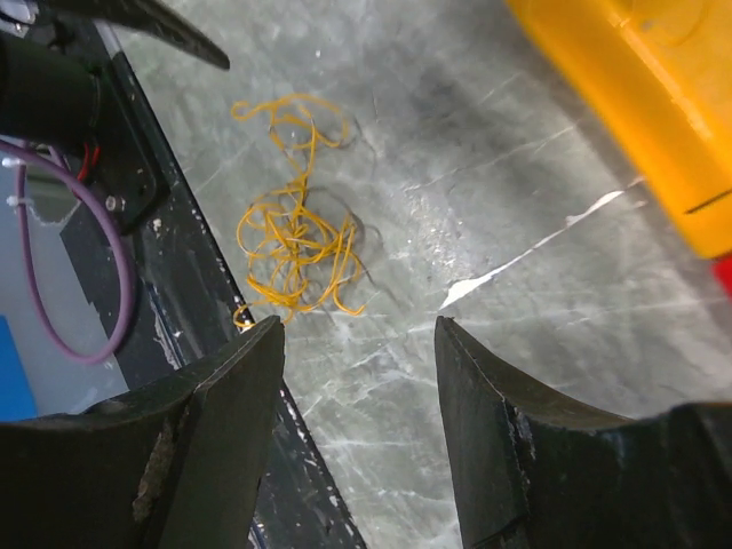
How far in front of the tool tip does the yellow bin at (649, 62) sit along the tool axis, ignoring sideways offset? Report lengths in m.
Approximately 0.054 m.
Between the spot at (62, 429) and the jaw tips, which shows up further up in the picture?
The jaw tips.
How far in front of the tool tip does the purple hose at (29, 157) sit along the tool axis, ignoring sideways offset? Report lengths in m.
Approximately 0.157 m.
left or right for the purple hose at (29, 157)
Left.
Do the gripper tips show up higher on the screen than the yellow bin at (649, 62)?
No.
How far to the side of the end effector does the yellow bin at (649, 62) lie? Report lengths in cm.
8.8 cm right.
